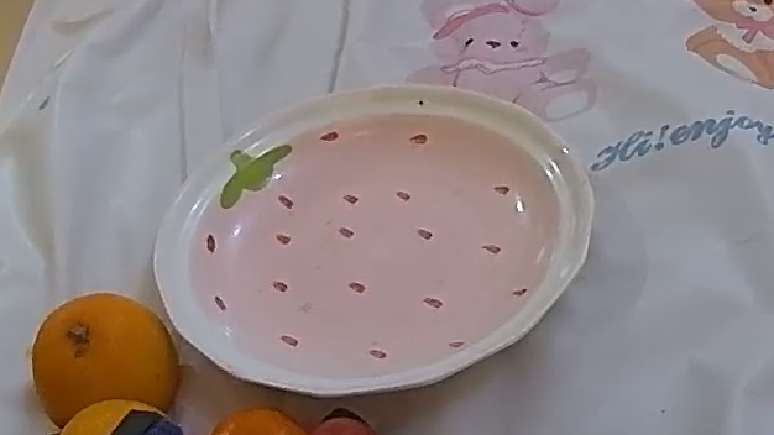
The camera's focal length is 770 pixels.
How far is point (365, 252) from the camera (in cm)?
35.5
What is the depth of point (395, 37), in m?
0.481
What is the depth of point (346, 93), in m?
0.407
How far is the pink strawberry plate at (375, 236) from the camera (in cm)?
34.3
